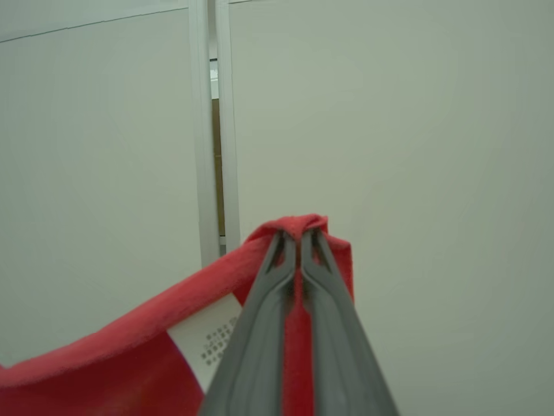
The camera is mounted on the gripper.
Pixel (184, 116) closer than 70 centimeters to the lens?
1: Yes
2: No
1
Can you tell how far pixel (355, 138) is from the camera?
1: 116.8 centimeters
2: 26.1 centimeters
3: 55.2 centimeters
3
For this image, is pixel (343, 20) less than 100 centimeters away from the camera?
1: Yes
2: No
1
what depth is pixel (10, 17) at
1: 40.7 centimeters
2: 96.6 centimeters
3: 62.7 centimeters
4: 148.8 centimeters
3
